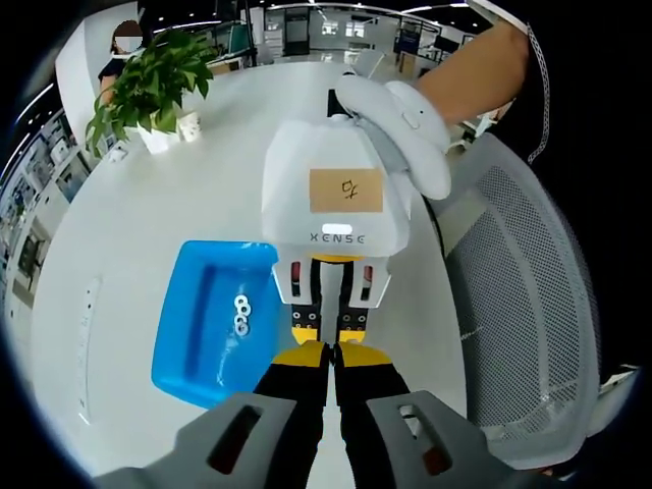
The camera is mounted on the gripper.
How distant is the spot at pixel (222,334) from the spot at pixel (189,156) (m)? 0.416 m
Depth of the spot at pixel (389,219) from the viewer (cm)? 7.3 cm
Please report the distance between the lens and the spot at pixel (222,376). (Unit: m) 0.175 m
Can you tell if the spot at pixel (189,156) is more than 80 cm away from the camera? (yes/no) no
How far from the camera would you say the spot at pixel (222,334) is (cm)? 20.1 cm
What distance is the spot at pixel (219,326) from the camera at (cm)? 20.6 cm
